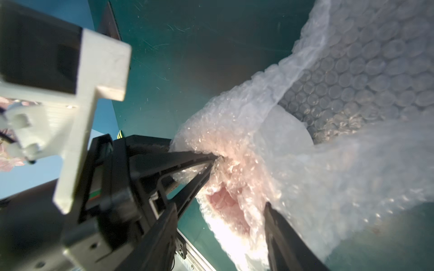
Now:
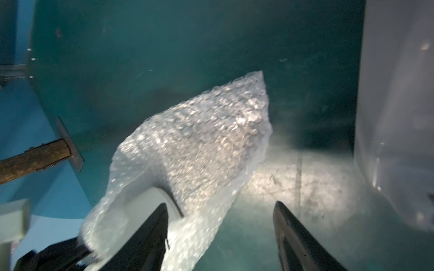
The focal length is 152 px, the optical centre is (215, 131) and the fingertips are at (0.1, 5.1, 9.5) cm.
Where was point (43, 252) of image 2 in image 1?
[128, 139]
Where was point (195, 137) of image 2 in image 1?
out of view
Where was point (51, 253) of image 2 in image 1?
[137, 143]
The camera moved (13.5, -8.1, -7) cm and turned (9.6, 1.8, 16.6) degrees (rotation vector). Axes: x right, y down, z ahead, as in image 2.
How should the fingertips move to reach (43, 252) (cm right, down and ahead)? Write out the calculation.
Same point in image 1: (128, 139)
Lens distortion: small
Without the rotation = (128, 139) rotated by (-9.6, -1.8, -16.6) degrees = (128, 192)
Shift in x = 128 - 43 = 85 px
Pixels from centre = 128 - 215 = -87 px
Depth = (focal length * move right - pixels from centre * move ahead) / shift = (152 * 13.5 - (-87) * (-7)) / 85 = (2052 - 609) / 85 = 1443 / 85 = 17.0 cm
Right of the camera ≈ -19.2 cm
Down from the camera ≈ 12.6 cm
From the fingertips = (right, down, depth) - fingertips = (-19.2, 12.6, 17.0) - (0.1, 5.1, 9.5) = (-19.3, 7.5, 7.5) cm
Between the fingers? no
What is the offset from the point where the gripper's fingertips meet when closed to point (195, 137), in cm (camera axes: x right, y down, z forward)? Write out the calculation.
Same point in image 1: out of view, so can't triangulate
Estimated depth ≈ 15.8 cm
Right of the camera = (x - centre x) * depth / focal length = (195 - 215) * 15.8 / 152 = -2.1 cm
Down from the camera = (y - centre y) * depth / focal length = (137 - 131) * 15.8 / 152 = 0.6 cm
From the fingertips = (right, down, depth) - fingertips = (-2.1, 0.6, 15.8) - (0.1, 5.1, 9.5) = (-2.2, -4.5, 6.3) cm
Between the fingers? no
